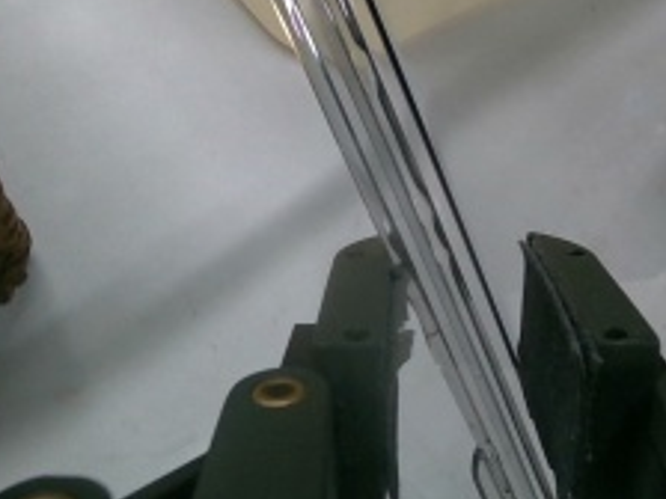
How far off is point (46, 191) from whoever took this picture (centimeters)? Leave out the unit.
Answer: 16.4
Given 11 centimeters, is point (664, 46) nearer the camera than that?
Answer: No
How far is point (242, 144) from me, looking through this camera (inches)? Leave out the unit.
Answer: 7.1
